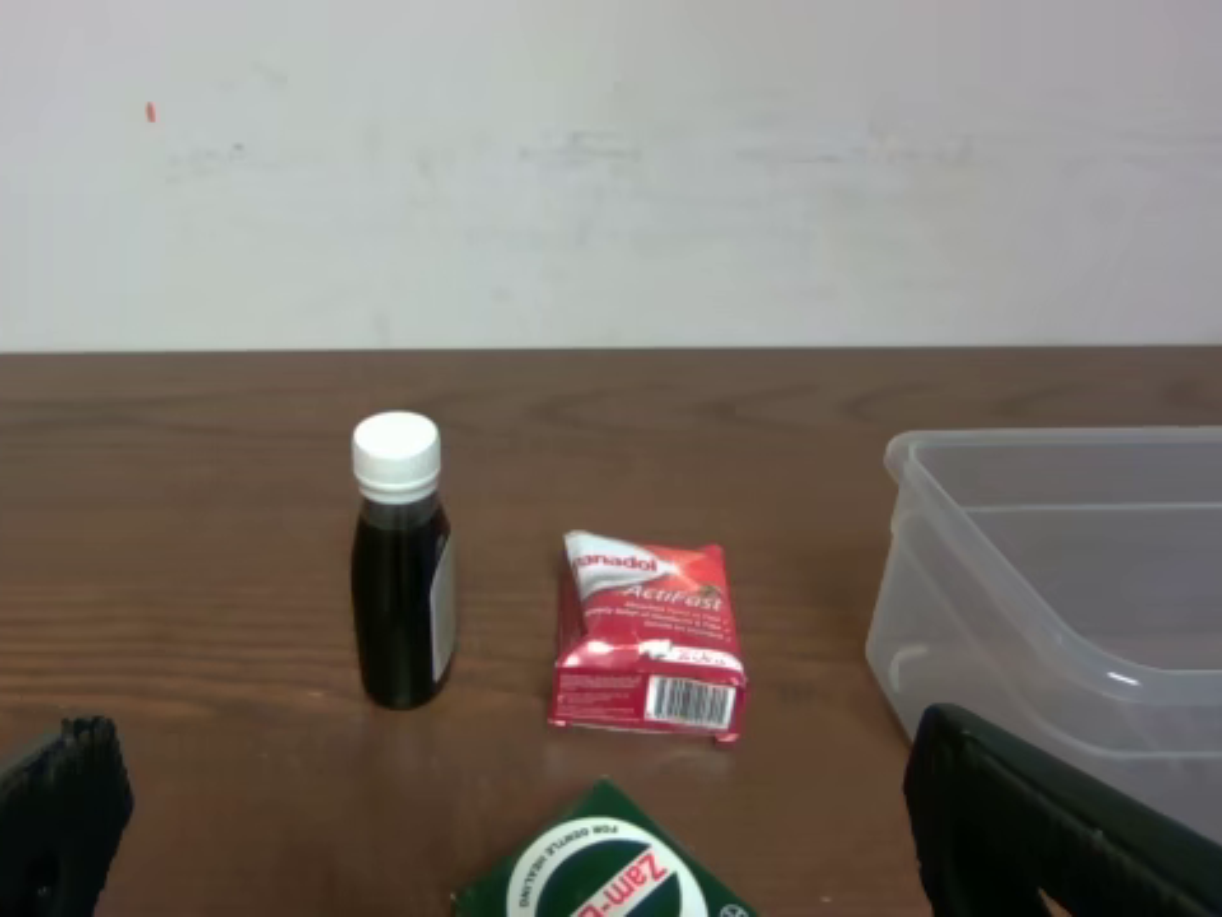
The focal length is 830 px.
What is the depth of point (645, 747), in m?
0.31
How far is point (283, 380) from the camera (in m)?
0.58
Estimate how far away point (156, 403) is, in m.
0.55
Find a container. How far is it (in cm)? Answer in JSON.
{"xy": [1093, 599], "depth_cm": 33.2}
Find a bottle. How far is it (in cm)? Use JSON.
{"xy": [403, 597], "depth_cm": 29.3}
